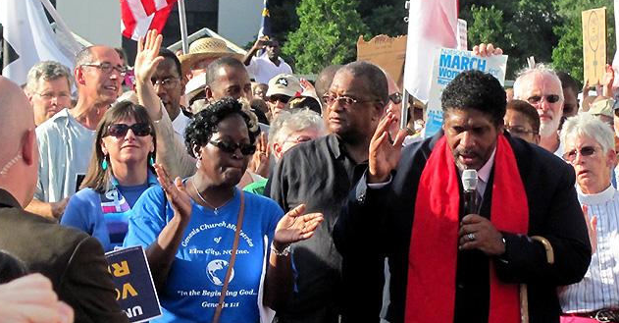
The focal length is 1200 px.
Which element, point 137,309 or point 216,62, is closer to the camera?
point 137,309

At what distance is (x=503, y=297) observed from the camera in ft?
15.9

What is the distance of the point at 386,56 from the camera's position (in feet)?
36.6

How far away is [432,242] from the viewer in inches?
191

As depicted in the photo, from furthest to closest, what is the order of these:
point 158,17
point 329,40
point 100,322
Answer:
point 329,40
point 158,17
point 100,322

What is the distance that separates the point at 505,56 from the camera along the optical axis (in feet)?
28.0

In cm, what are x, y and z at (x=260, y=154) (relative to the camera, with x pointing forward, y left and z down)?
(750, 31, -4)

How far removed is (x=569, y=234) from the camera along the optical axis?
4.94 metres

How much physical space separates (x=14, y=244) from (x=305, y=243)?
2616 millimetres

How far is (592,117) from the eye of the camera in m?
6.58

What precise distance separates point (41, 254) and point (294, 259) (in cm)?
262

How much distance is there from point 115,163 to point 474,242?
6.49 ft

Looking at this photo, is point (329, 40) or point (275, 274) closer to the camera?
point (275, 274)

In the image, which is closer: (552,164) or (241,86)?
(552,164)

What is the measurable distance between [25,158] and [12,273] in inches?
53.8

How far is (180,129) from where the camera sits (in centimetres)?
761

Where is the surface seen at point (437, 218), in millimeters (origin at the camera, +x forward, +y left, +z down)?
(4877, -517, 231)

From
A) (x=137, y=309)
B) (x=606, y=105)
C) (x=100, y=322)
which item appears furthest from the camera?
(x=606, y=105)

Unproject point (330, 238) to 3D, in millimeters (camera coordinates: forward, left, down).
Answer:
(5423, -93, 345)

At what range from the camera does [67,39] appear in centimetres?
998

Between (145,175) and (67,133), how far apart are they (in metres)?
0.84

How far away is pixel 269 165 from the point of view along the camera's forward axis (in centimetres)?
747

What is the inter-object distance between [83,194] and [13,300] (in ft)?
13.0
